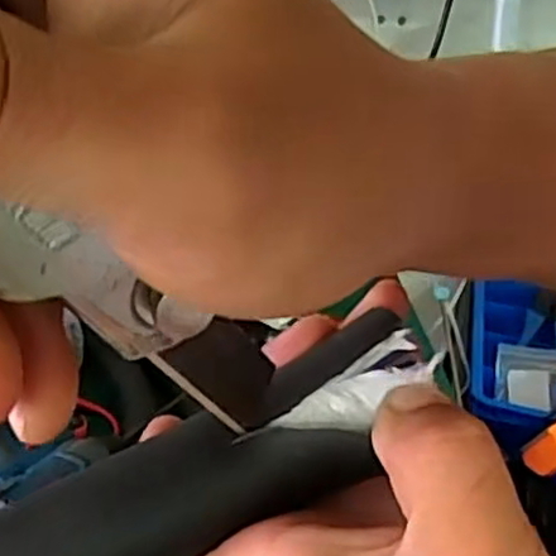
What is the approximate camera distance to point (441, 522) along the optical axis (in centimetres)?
17.1

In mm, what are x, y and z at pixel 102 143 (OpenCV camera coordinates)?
(-22, -17, 102)

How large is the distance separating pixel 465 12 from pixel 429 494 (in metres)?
1.07

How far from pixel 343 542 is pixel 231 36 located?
12.0 cm

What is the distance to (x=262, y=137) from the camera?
0.11m

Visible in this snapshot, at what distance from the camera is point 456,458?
171 millimetres

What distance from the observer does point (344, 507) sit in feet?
0.67

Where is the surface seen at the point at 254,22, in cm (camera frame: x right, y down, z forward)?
(-0.3, -3.5, 11.2)

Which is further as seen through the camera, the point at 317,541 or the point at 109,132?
the point at 317,541

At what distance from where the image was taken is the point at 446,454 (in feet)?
0.56

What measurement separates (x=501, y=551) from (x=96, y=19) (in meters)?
0.13

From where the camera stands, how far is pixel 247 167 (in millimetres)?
110

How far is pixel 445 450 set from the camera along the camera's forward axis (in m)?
0.17

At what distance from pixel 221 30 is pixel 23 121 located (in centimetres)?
3.0

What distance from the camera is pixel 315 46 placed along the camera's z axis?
118mm

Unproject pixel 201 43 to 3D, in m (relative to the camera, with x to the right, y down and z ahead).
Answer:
(-0.010, -0.032, 0.110)

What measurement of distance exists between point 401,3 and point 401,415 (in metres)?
1.05

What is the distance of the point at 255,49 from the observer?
11.2 cm

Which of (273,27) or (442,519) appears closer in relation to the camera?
(273,27)

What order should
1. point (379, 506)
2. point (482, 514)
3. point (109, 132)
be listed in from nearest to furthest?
1. point (109, 132)
2. point (482, 514)
3. point (379, 506)

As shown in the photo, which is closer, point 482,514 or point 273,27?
point 273,27

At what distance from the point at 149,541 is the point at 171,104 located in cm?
12.8

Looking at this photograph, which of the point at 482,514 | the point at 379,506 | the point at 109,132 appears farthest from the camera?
the point at 379,506
